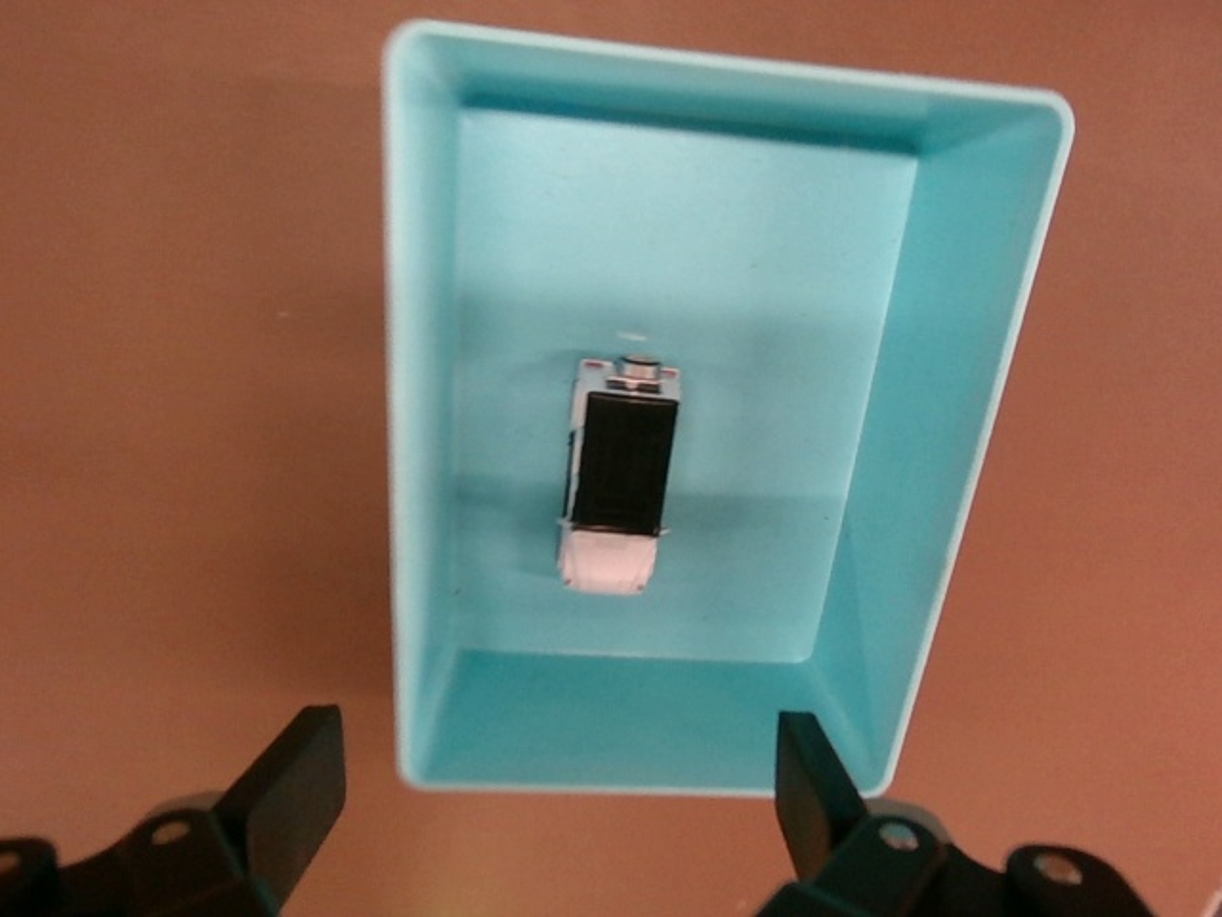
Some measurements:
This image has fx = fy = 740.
The distance between the lens and the bin is 0.333 m.
The bin has a width of 0.240 m.
